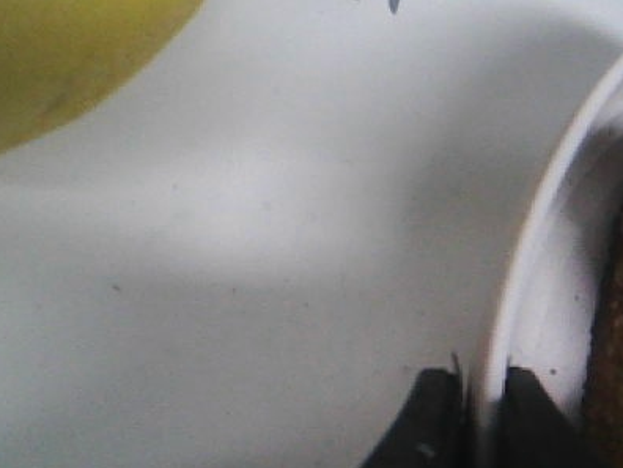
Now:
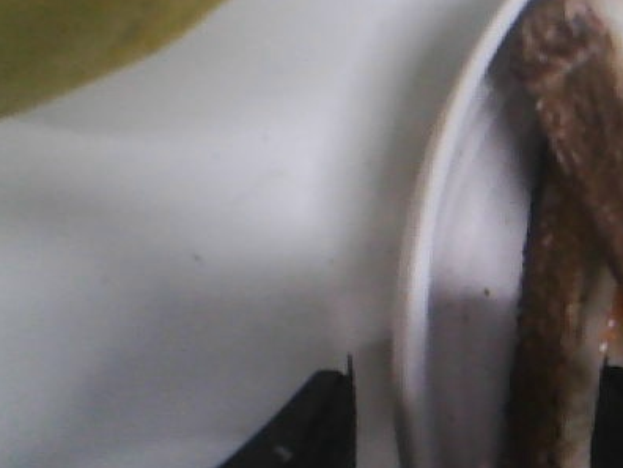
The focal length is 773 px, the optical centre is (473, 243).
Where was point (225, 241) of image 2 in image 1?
[141, 272]
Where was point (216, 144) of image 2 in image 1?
[132, 192]
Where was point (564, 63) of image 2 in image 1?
moved
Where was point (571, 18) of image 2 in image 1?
moved
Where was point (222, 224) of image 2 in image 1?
[138, 258]
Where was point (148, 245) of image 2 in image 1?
[75, 275]
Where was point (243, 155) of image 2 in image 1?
[155, 201]
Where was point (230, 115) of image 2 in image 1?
[144, 169]
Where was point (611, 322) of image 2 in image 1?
moved
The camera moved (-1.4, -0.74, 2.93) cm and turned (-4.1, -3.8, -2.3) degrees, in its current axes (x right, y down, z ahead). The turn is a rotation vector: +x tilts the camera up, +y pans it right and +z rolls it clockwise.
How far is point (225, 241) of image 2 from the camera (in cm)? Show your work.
In image 1: (141, 272)
Lens distortion: small
With the camera's turn undone = (141, 272) rotated by (4.1, 3.8, 2.3) degrees = (200, 205)
Disparity in y = 205 − 241 = -36 px
Pixels from centre = 205 − 243 = -38 px
Depth = (focal length × move down − pixels from centre × move ahead) ÷ disparity = (773 × (-0.74) − (-38) × 2.93) ÷ (-36) = (-572.02 − (-111.34)) ÷ (-36) = -460.68 ÷ (-36) = 12.8 cm
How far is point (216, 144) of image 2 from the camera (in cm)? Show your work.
In image 1: (132, 192)
Lens distortion: small
With the camera's turn undone = (132, 192) rotated by (4.1, 3.8, 2.3) degrees = (193, 126)
Disparity in x = 193 − 216 = -23 px
Pixels from centre = 193 − 473 = -280 px
Depth = (focal length × move right − pixels from centre × move ahead) ÷ disparity = (773 × (-1.4) − (-280) × 2.93) ÷ (-23) = (-1082.2 − (-820.4)) ÷ (-23) = -261.8 ÷ (-23) = 11.4 cm
